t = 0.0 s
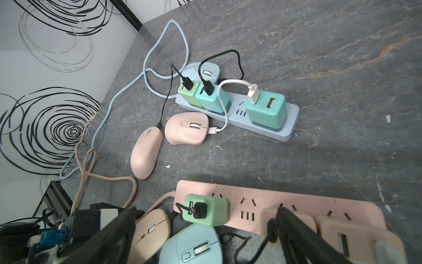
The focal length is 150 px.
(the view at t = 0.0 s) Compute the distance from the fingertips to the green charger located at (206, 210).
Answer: 2.5in.
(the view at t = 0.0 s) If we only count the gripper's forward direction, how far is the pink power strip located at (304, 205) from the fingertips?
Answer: 1.7in.
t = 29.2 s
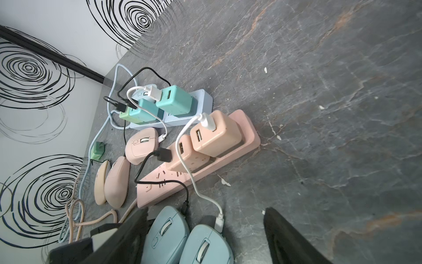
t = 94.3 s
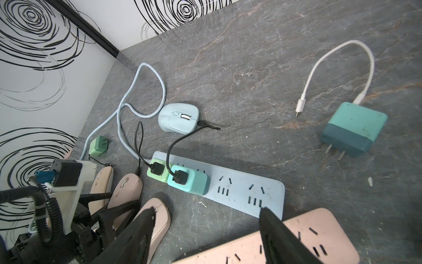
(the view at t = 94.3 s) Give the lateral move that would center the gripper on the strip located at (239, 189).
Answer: Right: 1.6in.
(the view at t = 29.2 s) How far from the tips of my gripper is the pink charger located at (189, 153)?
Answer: 2.5in.
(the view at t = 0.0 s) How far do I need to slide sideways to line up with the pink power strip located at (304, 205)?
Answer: Right: 3.9in.
